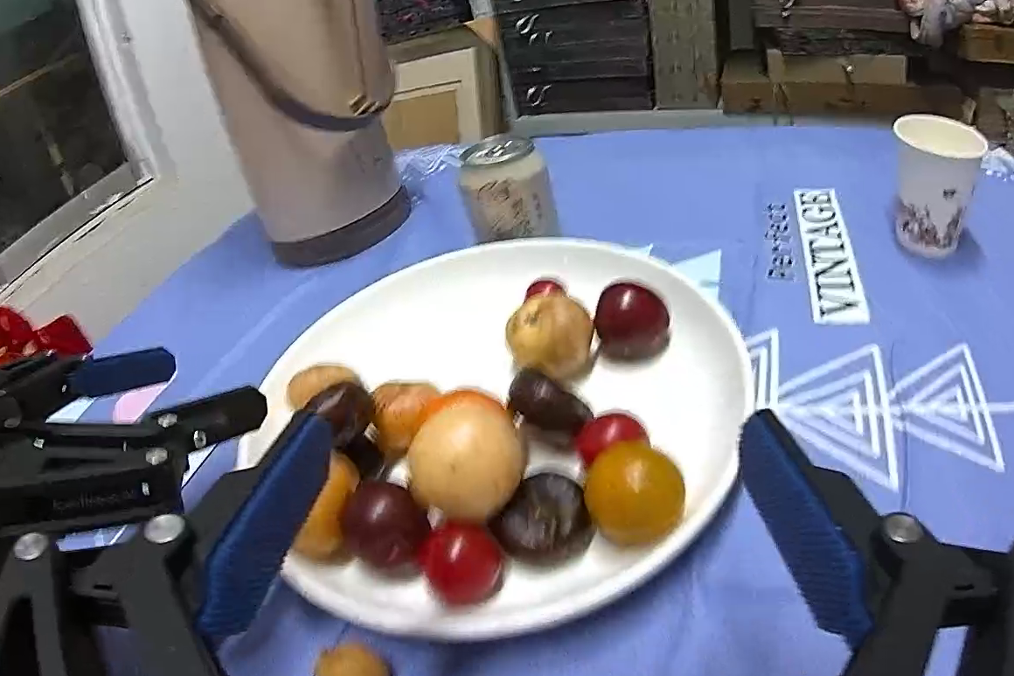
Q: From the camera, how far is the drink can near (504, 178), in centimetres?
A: 35.5 centimetres
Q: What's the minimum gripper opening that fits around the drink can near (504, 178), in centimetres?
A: 6.1 centimetres
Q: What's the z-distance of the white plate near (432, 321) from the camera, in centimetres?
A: 34.4 centimetres
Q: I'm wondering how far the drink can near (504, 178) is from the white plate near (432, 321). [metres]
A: 0.106 metres
